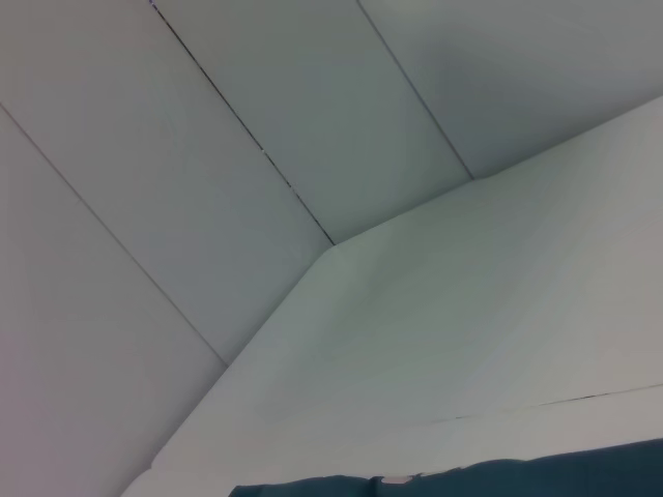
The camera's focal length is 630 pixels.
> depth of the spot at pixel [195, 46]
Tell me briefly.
The spot at pixel [195, 46] has a depth from the camera of 123.0cm.
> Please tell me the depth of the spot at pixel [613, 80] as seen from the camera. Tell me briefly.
The camera sees the spot at pixel [613, 80] at a depth of 90.0cm.
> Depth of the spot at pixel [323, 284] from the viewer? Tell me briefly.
The depth of the spot at pixel [323, 284] is 114.3cm.
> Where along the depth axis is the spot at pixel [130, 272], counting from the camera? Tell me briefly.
Measured from the camera, the spot at pixel [130, 272] is 102.2cm away.
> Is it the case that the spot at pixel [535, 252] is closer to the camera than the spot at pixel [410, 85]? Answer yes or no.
Yes
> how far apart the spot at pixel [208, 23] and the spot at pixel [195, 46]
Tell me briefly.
The spot at pixel [208, 23] and the spot at pixel [195, 46] are 6.3cm apart.
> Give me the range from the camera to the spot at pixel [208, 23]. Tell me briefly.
The camera is separated from the spot at pixel [208, 23] by 118.6cm.
